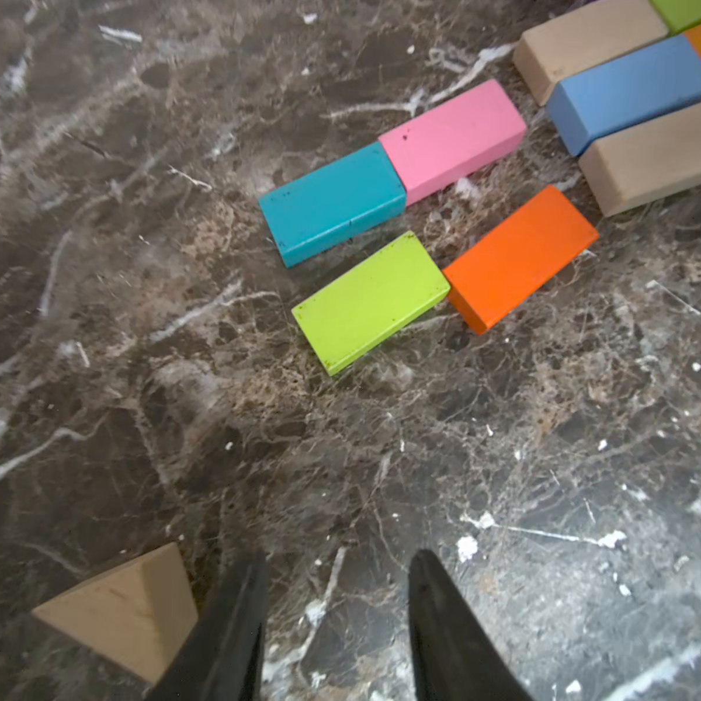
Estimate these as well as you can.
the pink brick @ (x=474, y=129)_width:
3.2 centimeters
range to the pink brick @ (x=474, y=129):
17.5 centimeters
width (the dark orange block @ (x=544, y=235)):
2.9 centimeters
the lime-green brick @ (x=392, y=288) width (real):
3.1 centimeters
